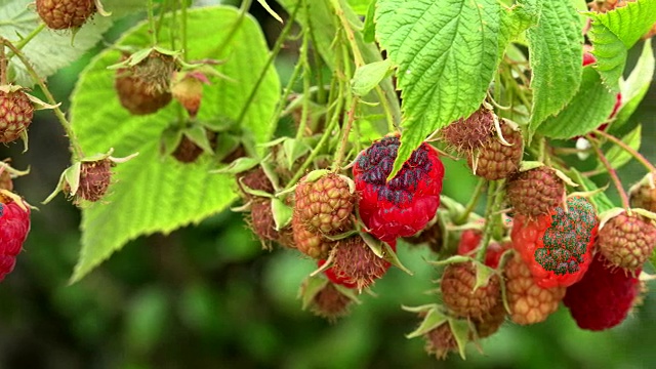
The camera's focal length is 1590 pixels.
Operator: Give me the depth of the raspberry stem at pixel [613, 176]. (Unit: m) Roughly is fine. Digits only.
Robot: 0.35
Operator: What's the camera's distance to the green leaf at pixel [155, 174] in m? Roughly is fine. Digits only.
Robot: 0.41
Operator: Quick one: depth of the raspberry at pixel [399, 192] in m? Roughly is fine. Digits only.
Robot: 0.31
Operator: What depth would a depth sensor at the camera report for pixel [542, 109] in m? Roughly is fine. Digits only.
Robot: 0.31
Operator: Next, the distance between the raspberry stem at pixel [613, 176] and the green leaf at pixel [155, 174]. (Unit: m) Roughly is fine. Digits only.
Robot: 0.12
Operator: How far from pixel [542, 109] is the raspberry at pixel [399, 192] in m? Roughly is fine. Digits only.
Robot: 0.03
